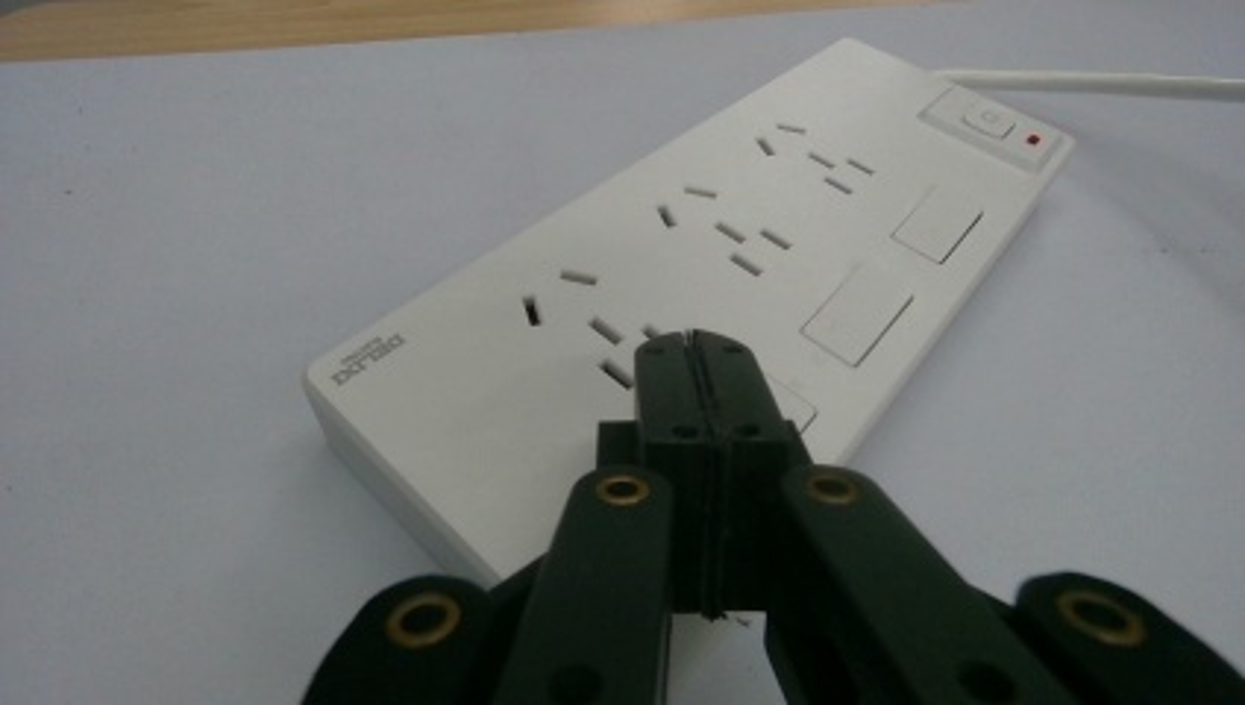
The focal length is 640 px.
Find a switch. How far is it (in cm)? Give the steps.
Location: (858, 315)
Endpoints: (836, 293), (882, 334)
Size in pixels = sqrt((882 - 836)^2 + (334 - 293)^2) = 62 px
Actual size ≈ 1.4 cm
Depth = focal length * actual size / size in pixels = 640 * 1.4 / 62 = 14.5 cm
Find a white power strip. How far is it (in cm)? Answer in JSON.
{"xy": [803, 233], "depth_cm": 15.6}
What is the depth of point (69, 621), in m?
0.111
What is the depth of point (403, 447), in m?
0.111
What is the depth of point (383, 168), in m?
0.194
